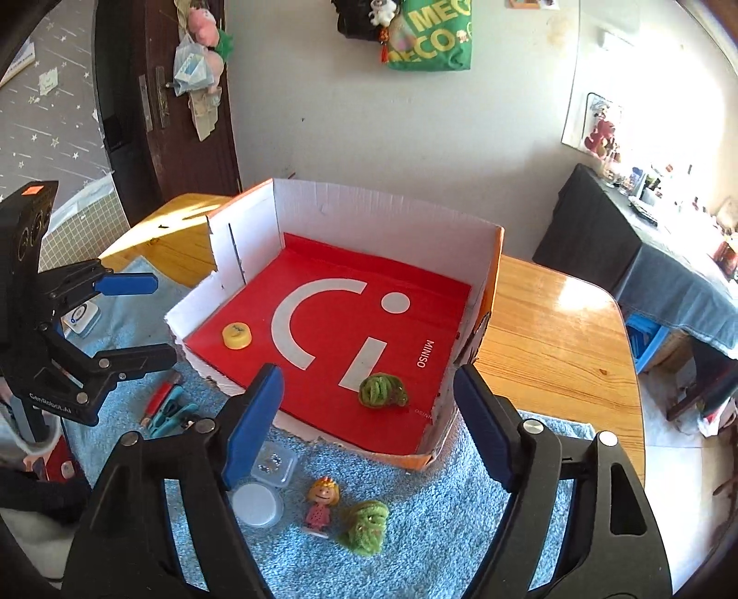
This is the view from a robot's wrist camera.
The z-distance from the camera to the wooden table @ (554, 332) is 29.6 cm.
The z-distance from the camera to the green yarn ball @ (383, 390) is 20.7 cm.
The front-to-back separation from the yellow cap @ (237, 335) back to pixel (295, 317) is 4.3 cm.
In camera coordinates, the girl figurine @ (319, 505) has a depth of 16.1 cm.
